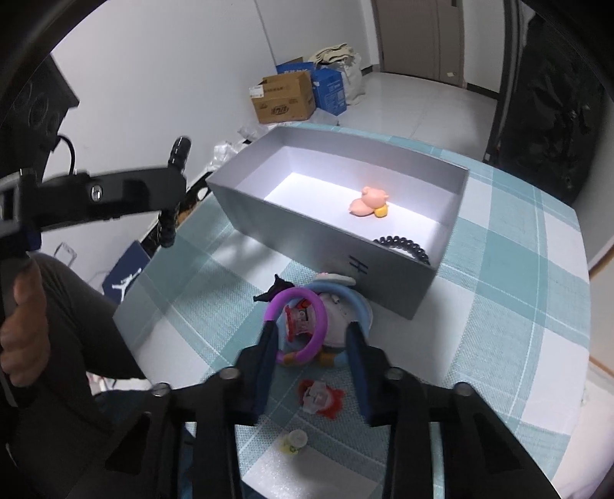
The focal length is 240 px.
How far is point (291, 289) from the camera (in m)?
0.140
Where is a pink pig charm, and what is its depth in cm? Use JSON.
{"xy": [372, 201], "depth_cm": 18.5}
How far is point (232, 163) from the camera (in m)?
0.184
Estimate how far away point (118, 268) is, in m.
0.688
